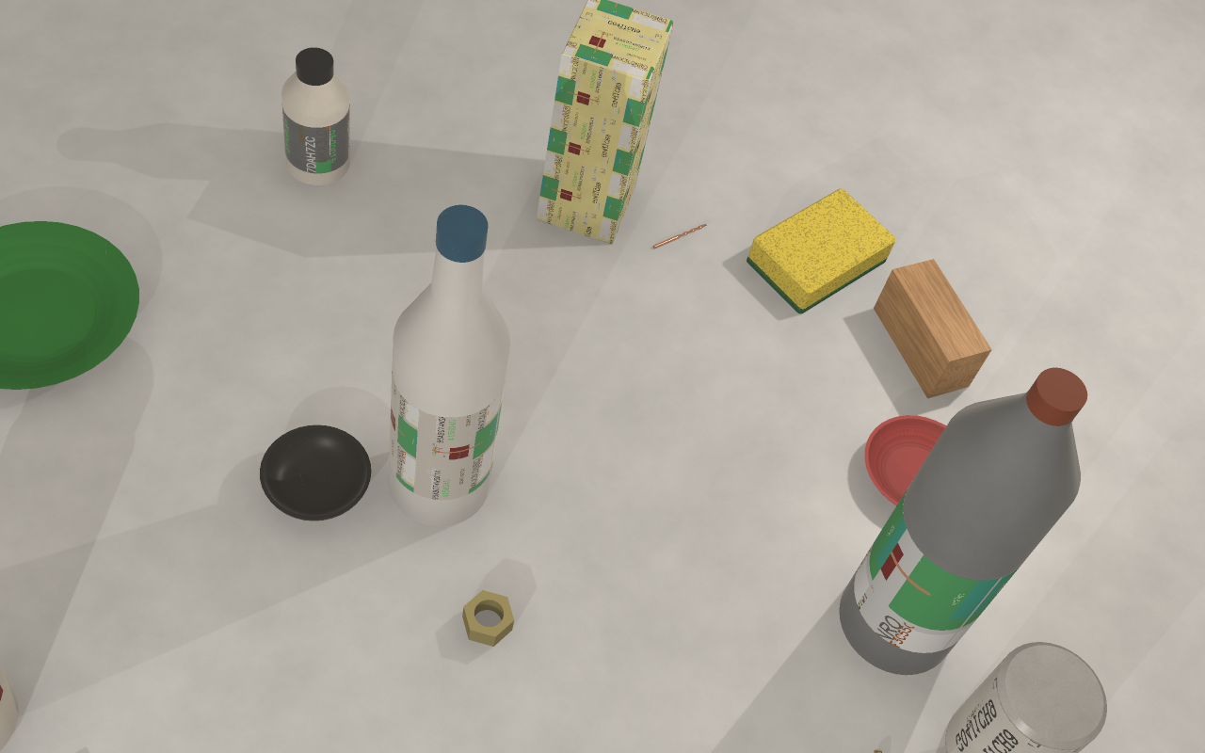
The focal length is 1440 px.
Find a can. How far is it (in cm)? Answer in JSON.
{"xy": [1031, 705], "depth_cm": 93.3}
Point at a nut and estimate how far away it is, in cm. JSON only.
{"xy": [493, 605], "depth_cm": 103.0}
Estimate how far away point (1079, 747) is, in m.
0.93
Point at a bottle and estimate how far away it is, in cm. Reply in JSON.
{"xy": [447, 381], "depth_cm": 91.6}
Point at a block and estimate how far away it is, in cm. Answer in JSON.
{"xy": [931, 328], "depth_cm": 117.2}
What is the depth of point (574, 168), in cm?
118.6
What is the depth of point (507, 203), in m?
1.26
